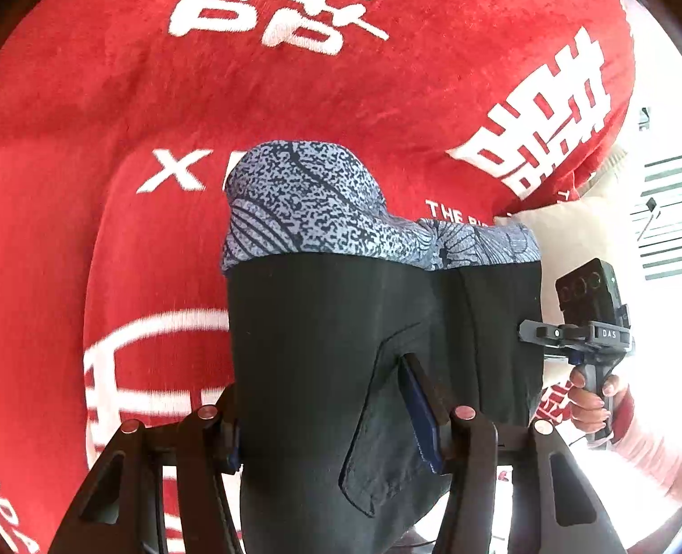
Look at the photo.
Question: Let me know the depth of pixel (219, 250).
Answer: Around 213 mm

Question: Depth reading at pixel (296, 212)?
Answer: Around 94 mm

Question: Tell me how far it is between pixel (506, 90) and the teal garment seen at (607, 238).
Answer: Not in this picture

